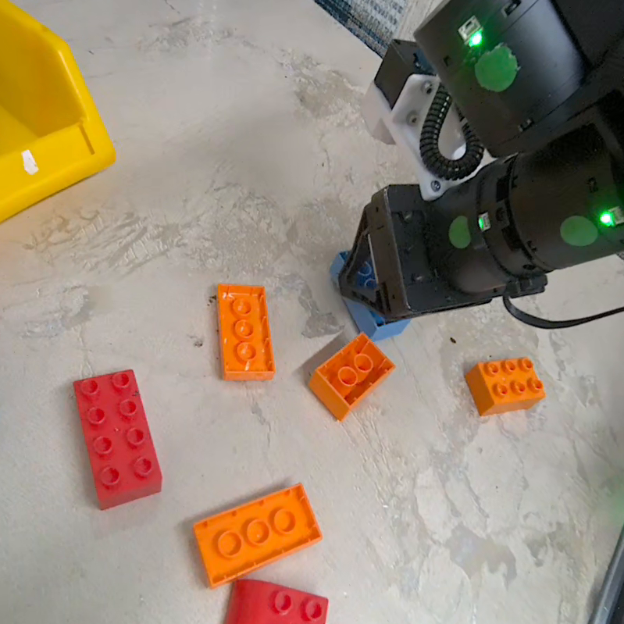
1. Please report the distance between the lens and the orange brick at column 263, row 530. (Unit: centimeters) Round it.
approx. 28 centimeters
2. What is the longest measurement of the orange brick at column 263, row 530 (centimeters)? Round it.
approx. 6 centimeters
